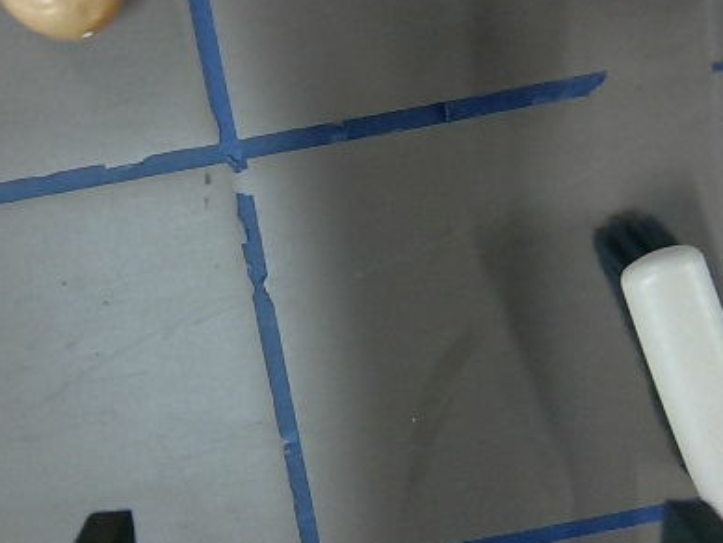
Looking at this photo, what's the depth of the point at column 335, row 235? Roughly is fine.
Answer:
433 millimetres.
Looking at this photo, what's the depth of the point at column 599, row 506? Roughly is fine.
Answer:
484 millimetres.
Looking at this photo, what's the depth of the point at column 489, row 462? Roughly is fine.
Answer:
473 millimetres.
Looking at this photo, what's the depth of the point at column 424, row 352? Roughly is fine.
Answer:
454 millimetres.
